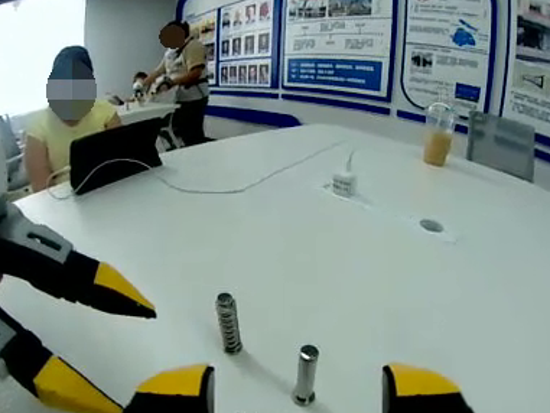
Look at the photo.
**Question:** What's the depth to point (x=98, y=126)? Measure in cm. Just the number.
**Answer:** 96.1

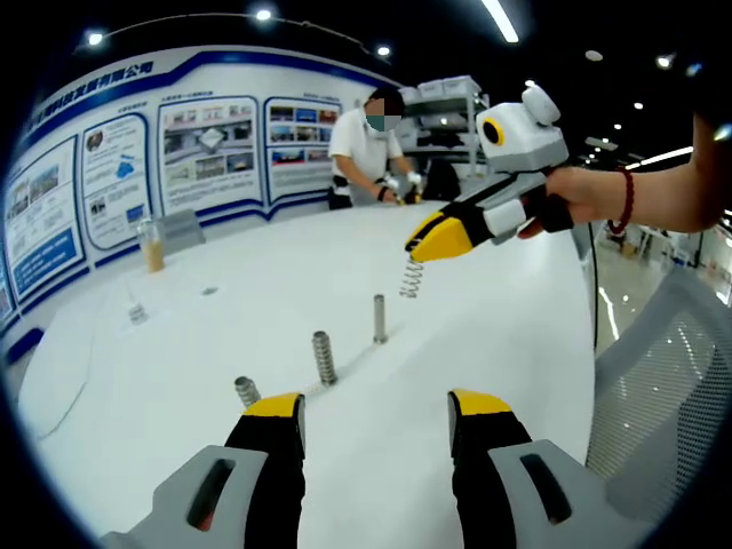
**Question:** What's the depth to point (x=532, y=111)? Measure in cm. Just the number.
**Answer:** 12.9

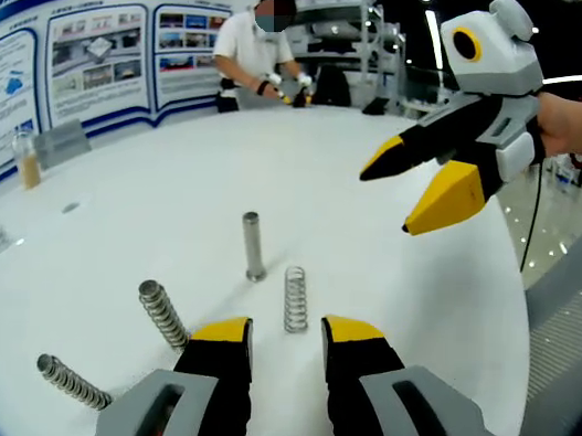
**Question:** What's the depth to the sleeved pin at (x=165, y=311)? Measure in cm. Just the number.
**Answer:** 10.7

